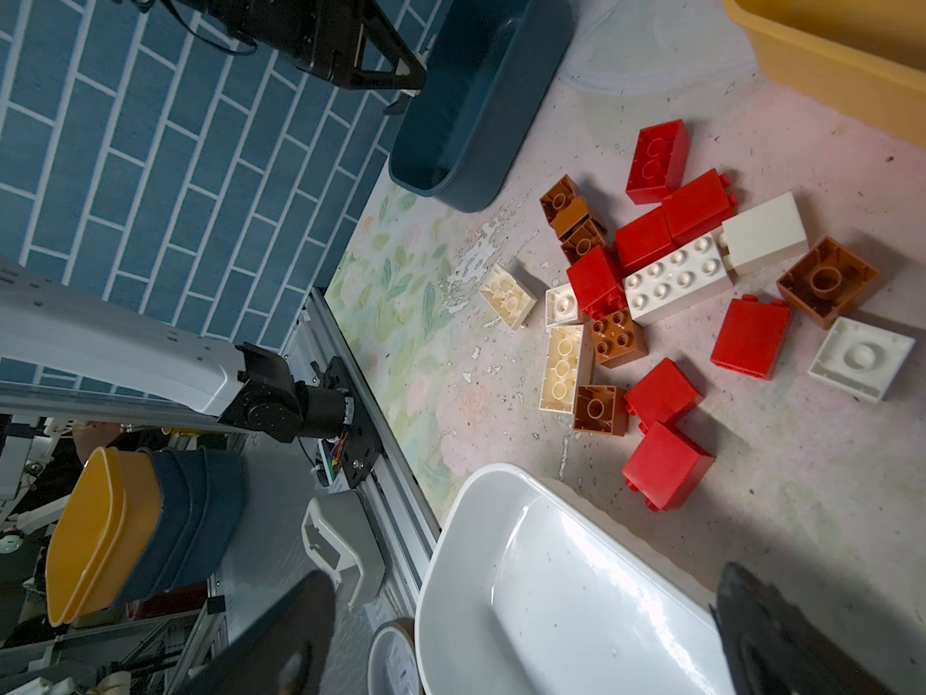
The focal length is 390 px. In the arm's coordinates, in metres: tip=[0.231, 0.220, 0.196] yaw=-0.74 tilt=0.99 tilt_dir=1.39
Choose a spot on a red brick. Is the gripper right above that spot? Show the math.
Red brick: at (665, 467)
Spot straight below the gripper: (713, 534)
Offset right in the image ≈ -0.013 m
Offset up in the image ≈ 0.035 m
Image right, in the arm's axes = (cos(yaw), sin(yaw)) = (cos(-0.74), sin(-0.74)) = (0.738, -0.674)
Image up, in the arm's axes = (-sin(yaw), cos(yaw)) = (0.674, 0.738)
Move = offset right × image right + offset up × image up = -0.013 × (0.738, -0.674) + 0.035 × (0.674, 0.738) = (0.014, 0.035) m
Goal = tip + move = (0.231, 0.220) + (0.014, 0.035) = (0.245, 0.255) m
Distance to move = √(0.014² + 0.035²) = 0.038 m
Lined up (within 0.02 m)? 0.038 ≥ 0.02, so no
